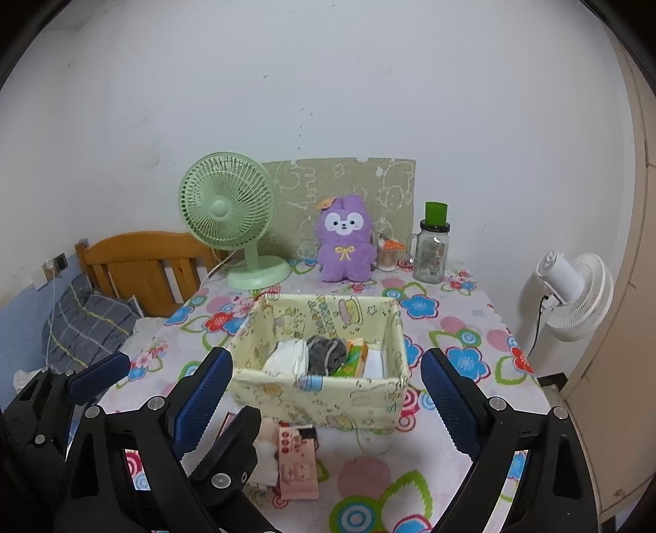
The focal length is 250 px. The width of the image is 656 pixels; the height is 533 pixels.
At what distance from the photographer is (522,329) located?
0.75 meters

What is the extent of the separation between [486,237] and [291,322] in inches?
24.08

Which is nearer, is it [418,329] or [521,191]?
[418,329]

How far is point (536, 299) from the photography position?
27.04 inches

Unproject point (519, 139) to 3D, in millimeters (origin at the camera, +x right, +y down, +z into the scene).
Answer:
(550, -403, 474)

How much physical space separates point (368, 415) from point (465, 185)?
621mm

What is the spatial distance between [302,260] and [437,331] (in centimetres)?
43.0

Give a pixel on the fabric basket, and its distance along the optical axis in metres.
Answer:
(319, 399), 0.235 metres

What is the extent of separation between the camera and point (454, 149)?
0.54 metres

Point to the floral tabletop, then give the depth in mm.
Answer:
(459,324), 424 mm

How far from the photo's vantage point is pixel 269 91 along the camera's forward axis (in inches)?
20.44

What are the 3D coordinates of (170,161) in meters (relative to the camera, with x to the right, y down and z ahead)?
(-0.495, -0.380, 0.627)

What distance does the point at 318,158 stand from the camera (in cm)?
60.3

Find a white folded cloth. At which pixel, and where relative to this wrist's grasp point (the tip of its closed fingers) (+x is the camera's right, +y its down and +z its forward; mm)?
(288, 355), offset (-47, 55, 167)

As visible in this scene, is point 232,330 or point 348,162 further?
point 348,162

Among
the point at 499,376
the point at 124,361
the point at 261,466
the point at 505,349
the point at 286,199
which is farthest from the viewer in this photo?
the point at 286,199

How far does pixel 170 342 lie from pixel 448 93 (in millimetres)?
868

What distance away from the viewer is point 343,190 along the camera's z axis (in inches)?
25.03

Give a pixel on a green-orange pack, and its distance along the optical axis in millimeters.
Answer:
(355,358), 317 millimeters

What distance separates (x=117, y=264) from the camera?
2.655ft

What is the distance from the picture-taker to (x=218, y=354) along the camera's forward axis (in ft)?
0.33
